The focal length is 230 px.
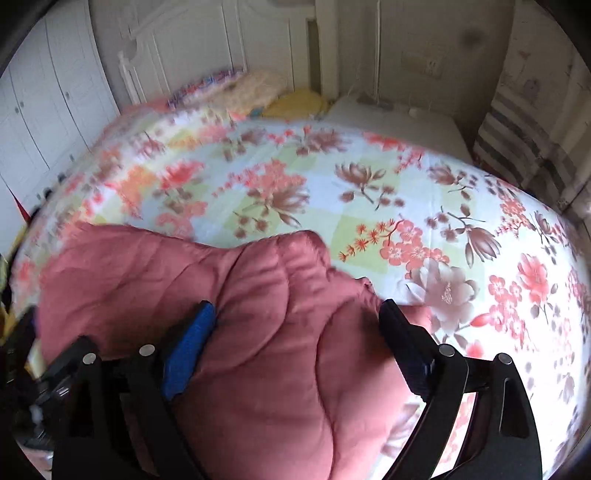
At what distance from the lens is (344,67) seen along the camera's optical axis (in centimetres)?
74.9

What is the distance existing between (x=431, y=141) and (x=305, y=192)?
0.594m

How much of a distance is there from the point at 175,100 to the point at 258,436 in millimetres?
1008

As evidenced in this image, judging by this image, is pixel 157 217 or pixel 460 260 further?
pixel 157 217

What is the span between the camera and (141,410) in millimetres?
39

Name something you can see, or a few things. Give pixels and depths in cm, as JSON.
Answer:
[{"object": "jacket", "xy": [258, 332], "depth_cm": 10.2}]

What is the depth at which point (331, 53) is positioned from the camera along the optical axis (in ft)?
2.268

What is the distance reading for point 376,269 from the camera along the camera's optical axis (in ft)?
0.701

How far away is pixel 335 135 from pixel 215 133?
227mm

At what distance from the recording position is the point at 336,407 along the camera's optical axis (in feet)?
0.260

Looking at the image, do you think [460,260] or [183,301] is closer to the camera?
[183,301]

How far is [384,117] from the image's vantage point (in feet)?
2.237

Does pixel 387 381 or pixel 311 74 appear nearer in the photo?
pixel 387 381

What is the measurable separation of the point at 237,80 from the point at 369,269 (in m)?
0.954

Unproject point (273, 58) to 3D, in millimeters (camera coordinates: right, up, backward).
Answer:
(-107, 849, -782)

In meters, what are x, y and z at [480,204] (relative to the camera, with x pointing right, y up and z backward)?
(0.269, 0.057, -0.251)

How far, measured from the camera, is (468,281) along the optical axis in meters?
0.194

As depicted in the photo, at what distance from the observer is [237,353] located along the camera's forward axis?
93 mm
